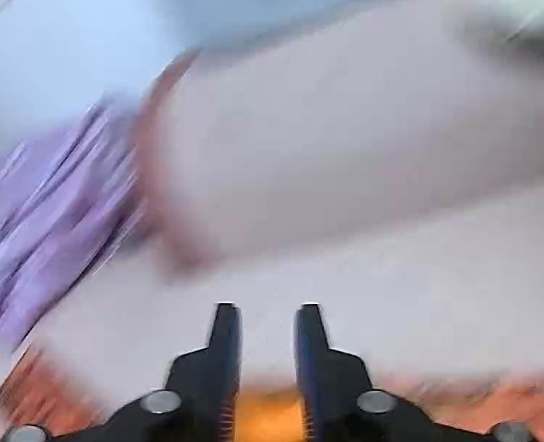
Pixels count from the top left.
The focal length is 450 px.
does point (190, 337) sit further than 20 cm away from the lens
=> Yep
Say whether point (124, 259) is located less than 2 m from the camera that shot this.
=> Yep
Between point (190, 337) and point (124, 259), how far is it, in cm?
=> Roughly 25.8 cm
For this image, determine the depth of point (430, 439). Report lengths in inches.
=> Roughly 2.6 in
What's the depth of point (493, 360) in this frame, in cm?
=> Roughly 29.8 cm
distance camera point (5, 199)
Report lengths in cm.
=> Roughly 72.9 cm
